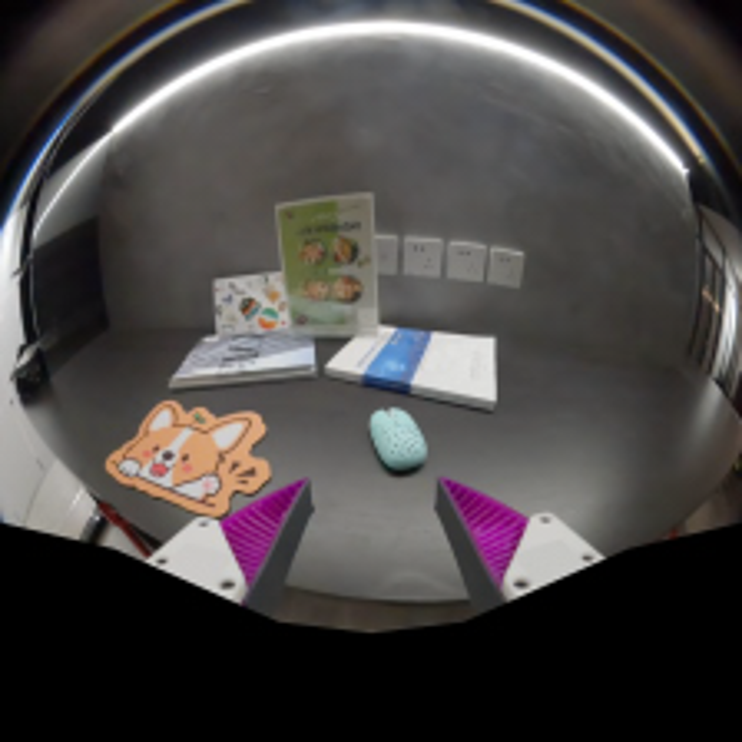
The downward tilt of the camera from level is 30°.
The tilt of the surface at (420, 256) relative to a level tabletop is 89°.
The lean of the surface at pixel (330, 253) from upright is 1°.
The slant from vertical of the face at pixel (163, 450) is 88°.
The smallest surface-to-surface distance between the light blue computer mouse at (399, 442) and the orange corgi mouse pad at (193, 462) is 5.2 inches.
